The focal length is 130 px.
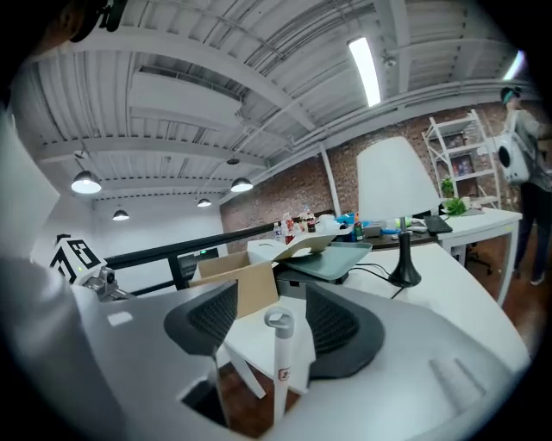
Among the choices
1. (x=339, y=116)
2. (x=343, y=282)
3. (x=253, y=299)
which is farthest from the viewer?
(x=339, y=116)

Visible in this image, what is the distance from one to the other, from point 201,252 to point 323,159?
6.24 metres

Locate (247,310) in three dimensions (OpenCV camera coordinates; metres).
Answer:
(-0.068, 0.258, 0.310)

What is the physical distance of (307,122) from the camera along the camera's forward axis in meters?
2.19

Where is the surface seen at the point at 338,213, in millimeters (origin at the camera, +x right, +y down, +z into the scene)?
(1450, -83, 2691)

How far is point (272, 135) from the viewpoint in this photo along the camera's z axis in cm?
254.2

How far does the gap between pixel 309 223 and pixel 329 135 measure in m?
2.86

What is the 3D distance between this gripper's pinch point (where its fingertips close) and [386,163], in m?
0.33

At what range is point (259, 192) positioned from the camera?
14.850ft

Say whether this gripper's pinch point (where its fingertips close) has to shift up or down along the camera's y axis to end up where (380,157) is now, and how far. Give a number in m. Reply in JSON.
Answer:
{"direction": "up", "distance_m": 0.190}

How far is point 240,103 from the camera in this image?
4.783 ft

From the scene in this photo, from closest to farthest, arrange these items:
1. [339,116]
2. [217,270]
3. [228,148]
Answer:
[217,270] < [339,116] < [228,148]

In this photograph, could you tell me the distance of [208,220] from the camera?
19.645 ft

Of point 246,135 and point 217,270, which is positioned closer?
point 217,270

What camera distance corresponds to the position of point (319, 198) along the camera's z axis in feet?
10.20

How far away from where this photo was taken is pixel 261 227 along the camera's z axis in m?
1.27

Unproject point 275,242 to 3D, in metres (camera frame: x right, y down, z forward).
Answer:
(0.016, 0.140, 0.705)

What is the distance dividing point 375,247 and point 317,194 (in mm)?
2674

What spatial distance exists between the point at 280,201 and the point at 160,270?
5.44m

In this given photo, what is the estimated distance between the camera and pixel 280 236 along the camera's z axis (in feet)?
3.57

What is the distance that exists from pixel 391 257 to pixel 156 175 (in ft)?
16.39

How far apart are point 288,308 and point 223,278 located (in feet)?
0.63

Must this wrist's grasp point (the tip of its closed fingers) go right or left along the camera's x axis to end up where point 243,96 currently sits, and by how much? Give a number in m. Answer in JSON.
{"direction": "left", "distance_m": 0.457}

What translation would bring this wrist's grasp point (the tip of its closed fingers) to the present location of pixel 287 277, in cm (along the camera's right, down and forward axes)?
(5.2, 13.2, 26.6)

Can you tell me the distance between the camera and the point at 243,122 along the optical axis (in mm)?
1933

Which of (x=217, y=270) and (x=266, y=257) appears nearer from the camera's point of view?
(x=266, y=257)

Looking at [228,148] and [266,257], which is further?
[228,148]
